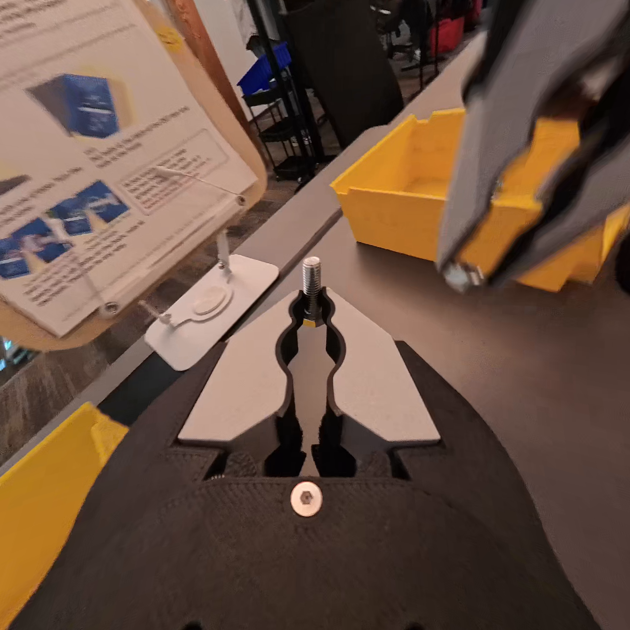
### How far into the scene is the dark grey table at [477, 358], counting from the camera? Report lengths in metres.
Looks like 0.258 m.

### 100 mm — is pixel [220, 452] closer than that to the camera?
Yes.

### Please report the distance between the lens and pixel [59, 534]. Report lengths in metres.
Approximately 0.263 m.

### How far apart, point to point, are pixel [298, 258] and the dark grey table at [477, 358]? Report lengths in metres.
It comes to 0.313 m.

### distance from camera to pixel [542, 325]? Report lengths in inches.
Looks like 10.1 in.

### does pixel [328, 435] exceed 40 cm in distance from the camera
No.

